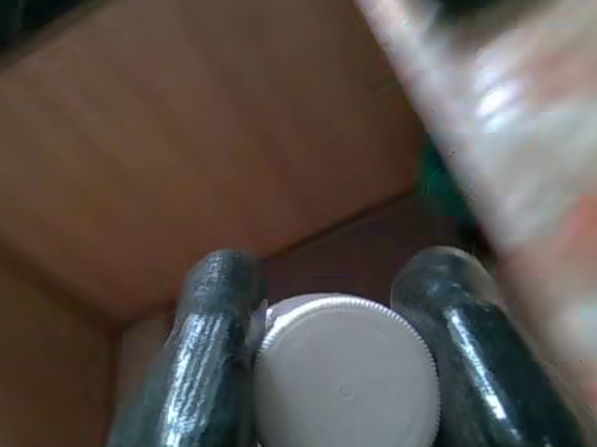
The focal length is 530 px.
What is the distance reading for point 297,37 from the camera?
37.36 inches

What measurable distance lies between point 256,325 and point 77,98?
101.3 centimetres

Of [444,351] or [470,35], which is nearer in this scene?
[444,351]

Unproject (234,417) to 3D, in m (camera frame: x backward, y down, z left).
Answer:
(-0.059, 0.022, 0.007)

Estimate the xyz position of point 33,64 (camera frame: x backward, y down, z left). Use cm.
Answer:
(-92.8, -27.6, 46.0)

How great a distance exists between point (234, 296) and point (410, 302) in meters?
0.03

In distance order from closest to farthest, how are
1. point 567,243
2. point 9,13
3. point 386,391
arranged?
point 386,391, point 567,243, point 9,13

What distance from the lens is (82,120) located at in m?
1.01

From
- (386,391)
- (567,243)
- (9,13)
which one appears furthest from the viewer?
(9,13)

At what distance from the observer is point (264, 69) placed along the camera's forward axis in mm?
984

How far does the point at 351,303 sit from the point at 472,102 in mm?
279

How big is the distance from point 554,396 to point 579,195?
224mm

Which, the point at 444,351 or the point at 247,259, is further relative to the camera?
the point at 247,259

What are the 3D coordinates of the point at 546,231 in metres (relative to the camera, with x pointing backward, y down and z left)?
(-0.250, 0.004, -0.117)

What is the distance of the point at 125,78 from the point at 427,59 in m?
0.73

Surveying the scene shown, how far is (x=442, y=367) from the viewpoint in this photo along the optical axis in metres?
0.07

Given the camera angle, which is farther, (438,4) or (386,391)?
(438,4)

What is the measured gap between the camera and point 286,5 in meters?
0.91

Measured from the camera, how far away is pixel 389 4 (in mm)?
426

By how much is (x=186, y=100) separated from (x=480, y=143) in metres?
0.79

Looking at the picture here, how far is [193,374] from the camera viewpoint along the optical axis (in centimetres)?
6.2

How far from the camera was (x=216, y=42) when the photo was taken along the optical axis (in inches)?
36.99

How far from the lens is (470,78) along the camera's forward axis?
34.2 centimetres
